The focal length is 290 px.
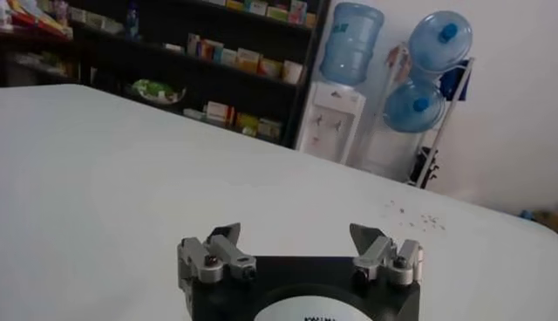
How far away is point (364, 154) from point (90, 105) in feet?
5.35

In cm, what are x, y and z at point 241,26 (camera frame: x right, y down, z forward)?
(-26.9, -87.9, 185.1)

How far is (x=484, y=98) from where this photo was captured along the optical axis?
66.56 inches

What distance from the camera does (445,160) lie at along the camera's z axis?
185.9cm

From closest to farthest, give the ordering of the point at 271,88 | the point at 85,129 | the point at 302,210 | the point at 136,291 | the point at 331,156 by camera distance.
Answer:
the point at 136,291 → the point at 302,210 → the point at 85,129 → the point at 331,156 → the point at 271,88

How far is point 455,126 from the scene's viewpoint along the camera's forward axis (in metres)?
1.78

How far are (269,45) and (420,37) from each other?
0.91m

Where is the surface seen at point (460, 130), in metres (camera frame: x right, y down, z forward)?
(1.118, -0.196, 1.778)

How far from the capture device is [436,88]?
58.52 inches

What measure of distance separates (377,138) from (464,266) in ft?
5.16

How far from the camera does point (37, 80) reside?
84.68 inches

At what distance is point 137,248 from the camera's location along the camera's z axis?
0.944 ft

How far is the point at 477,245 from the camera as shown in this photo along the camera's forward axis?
1.501 ft

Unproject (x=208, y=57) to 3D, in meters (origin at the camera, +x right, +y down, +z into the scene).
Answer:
(-0.489, -0.694, 1.891)

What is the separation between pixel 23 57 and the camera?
2.15m

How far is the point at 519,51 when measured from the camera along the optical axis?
1576 mm

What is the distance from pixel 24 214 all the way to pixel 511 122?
219.0 centimetres

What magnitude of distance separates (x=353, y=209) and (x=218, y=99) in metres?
1.74

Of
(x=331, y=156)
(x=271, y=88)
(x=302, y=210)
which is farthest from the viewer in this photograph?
(x=271, y=88)

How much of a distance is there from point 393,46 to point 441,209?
1412 mm

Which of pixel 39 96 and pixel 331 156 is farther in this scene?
pixel 331 156

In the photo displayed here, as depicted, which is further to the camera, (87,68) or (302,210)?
(87,68)

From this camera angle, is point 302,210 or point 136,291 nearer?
point 136,291
